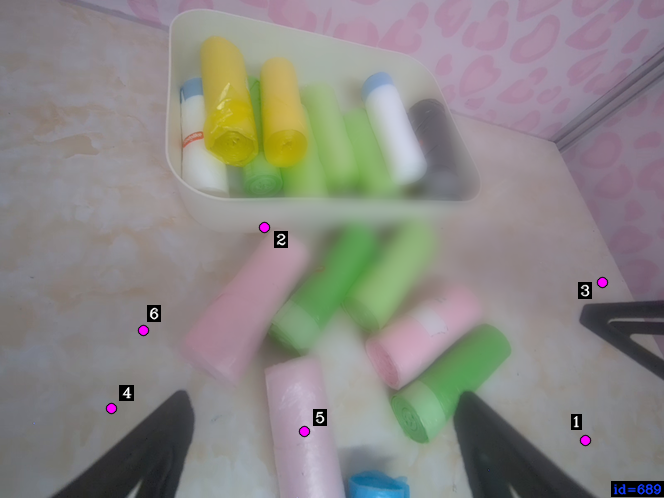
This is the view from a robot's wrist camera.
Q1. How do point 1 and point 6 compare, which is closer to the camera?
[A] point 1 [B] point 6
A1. [B] point 6

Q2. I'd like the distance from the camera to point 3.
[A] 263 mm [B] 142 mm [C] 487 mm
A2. [C] 487 mm

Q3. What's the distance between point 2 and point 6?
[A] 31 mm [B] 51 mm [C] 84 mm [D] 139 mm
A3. [D] 139 mm

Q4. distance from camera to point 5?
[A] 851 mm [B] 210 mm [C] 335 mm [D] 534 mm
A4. [B] 210 mm

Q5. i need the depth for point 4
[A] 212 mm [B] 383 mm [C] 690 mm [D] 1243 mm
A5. [A] 212 mm

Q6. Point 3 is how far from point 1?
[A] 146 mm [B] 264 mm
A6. [B] 264 mm

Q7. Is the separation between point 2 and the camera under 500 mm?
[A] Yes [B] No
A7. [A] Yes

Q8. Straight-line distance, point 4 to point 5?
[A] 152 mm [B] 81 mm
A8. [A] 152 mm

